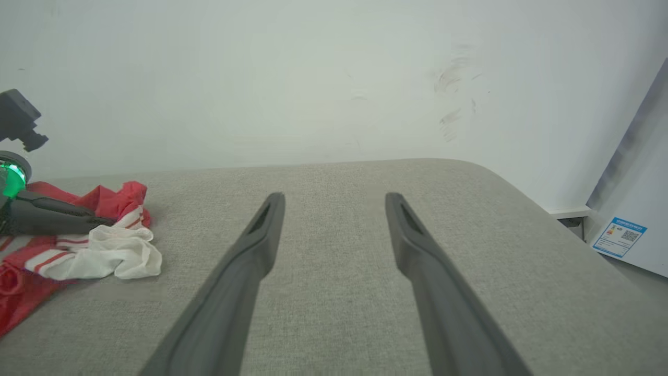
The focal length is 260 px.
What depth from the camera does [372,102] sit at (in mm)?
534

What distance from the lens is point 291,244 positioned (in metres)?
0.246

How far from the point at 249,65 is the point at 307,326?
46.7cm

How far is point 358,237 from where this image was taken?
0.258 metres

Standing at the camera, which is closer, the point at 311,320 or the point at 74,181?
the point at 311,320

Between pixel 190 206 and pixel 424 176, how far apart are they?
317 millimetres

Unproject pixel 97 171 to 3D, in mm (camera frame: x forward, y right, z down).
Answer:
(555, -530, -32)

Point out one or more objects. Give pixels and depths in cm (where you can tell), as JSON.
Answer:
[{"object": "garment", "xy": [104, 251], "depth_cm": 20.7}, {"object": "label", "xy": [620, 234]}, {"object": "pale wall", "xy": [313, 78], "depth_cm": 50.1}]

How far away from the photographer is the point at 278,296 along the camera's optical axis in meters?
0.200

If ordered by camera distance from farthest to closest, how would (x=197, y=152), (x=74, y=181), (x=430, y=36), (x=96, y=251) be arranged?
(x=197, y=152) → (x=430, y=36) → (x=74, y=181) → (x=96, y=251)

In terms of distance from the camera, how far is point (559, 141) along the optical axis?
619 mm

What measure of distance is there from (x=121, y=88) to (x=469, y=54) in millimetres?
689

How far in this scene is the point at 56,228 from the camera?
0.212 metres

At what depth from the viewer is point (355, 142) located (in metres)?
0.575

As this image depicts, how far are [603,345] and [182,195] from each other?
432 mm

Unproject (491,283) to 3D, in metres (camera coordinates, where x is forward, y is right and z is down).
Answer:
(0.216, 0.137, 0.085)

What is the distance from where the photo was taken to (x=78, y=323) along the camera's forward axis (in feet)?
0.577

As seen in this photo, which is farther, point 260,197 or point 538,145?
point 538,145
